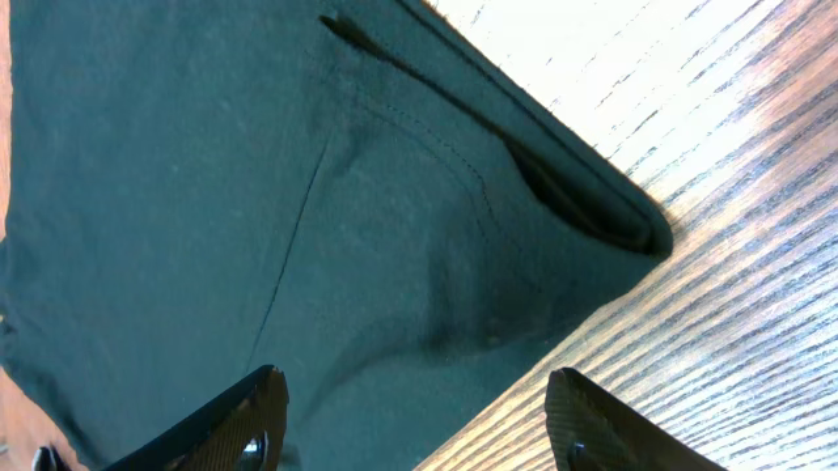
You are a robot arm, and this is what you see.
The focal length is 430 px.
end-effector offset to the dark fabric at (x=309, y=204):
Left 1.8 inches / up 0.3 inches / forward 3.8 inches
